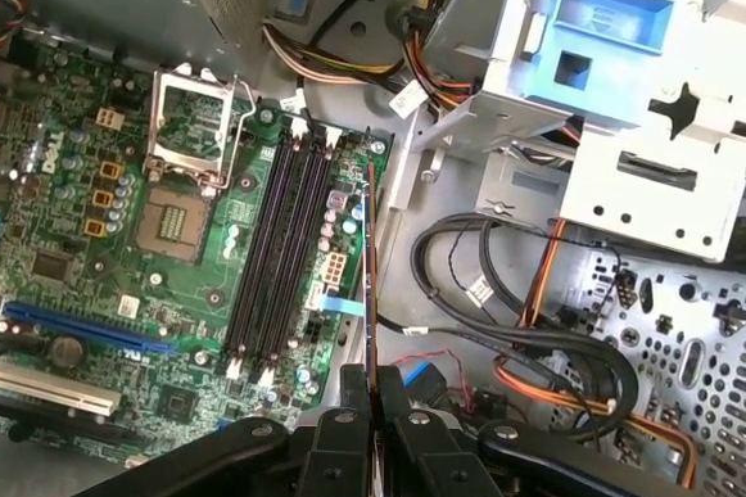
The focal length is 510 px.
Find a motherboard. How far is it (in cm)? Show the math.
Location: (176, 218)
Opposite edges: (113, 461), (202, 74)
Size in the image = √((202 − 113)² + (461 − 74)²) = 397 px
Actual size ≈ 24.7 cm
Depth = focal length × actual size / size in the image = 510 × 24.7 / 397 = 31.7 cm
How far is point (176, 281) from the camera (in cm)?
31.8
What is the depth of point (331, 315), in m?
0.320
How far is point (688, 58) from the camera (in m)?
0.175
